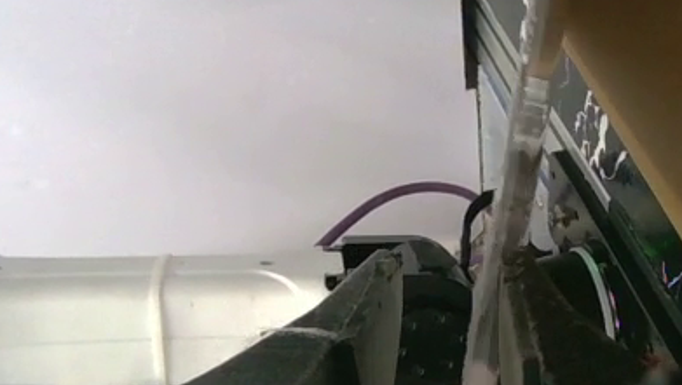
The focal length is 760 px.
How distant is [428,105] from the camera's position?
2.179 ft

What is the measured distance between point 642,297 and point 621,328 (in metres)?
0.035

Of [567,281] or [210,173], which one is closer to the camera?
[567,281]

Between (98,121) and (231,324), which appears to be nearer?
(231,324)

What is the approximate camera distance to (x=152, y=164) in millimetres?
674

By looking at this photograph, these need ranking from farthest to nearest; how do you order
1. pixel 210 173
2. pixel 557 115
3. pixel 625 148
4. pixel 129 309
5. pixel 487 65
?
pixel 210 173, pixel 487 65, pixel 557 115, pixel 129 309, pixel 625 148

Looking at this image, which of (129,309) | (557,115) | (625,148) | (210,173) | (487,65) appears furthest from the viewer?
(210,173)

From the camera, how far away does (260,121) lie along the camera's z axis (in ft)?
2.157

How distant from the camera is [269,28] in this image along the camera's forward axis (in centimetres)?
60.3

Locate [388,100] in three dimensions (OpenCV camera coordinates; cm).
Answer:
(4.2, -8.0, 65.7)

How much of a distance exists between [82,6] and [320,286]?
1.072ft

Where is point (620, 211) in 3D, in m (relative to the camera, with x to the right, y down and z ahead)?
(0.139, 0.010, 0.361)

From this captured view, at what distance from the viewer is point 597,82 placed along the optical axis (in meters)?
0.347

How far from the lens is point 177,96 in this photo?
0.634 metres

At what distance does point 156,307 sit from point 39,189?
36.0 cm

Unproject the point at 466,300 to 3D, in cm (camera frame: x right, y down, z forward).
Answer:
(6.0, 5.1, 35.3)

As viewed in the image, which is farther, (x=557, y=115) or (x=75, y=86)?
(x=75, y=86)

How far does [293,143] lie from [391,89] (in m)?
0.097

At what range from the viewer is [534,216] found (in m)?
0.519

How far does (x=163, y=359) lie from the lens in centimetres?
37.0

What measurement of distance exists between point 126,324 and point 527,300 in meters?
0.286

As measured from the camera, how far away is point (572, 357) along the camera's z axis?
0.086 meters

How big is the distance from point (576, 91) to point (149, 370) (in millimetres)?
252
